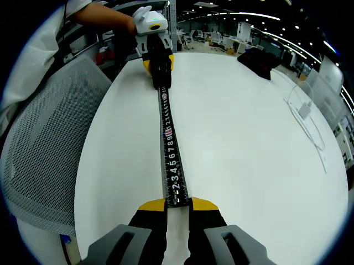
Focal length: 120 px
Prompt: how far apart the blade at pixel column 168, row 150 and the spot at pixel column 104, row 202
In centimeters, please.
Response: ~11.9 cm

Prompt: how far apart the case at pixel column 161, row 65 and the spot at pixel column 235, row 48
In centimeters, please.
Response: ~416.9 cm

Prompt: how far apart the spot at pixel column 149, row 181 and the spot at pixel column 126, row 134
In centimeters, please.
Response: ~8.9 cm

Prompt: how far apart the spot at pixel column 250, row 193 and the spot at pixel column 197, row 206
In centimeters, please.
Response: ~9.5 cm

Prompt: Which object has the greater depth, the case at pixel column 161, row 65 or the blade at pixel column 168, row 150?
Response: the case

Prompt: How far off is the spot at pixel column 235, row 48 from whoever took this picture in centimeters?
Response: ~260.4 cm

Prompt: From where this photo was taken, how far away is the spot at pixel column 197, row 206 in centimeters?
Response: ~8.4 cm

